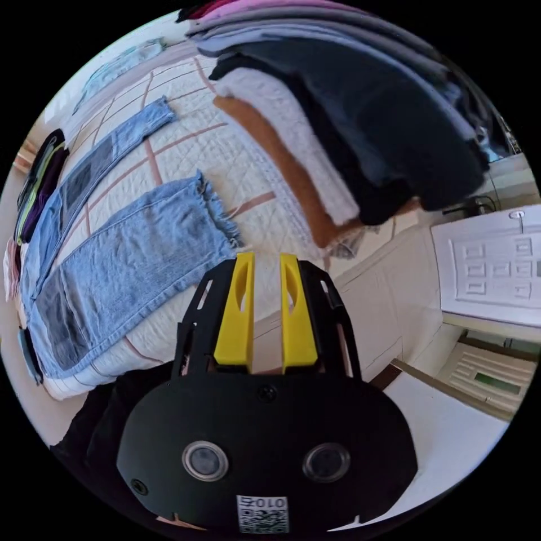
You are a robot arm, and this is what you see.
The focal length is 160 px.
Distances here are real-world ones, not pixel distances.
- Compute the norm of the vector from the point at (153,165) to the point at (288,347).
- 0.30 metres
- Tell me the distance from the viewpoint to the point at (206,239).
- 0.20 metres
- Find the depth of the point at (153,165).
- 0.17 metres
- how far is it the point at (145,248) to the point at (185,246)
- 0.06 metres
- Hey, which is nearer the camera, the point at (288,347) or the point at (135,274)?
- the point at (288,347)
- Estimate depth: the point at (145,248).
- 0.18 metres
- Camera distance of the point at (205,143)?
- 0.18 metres
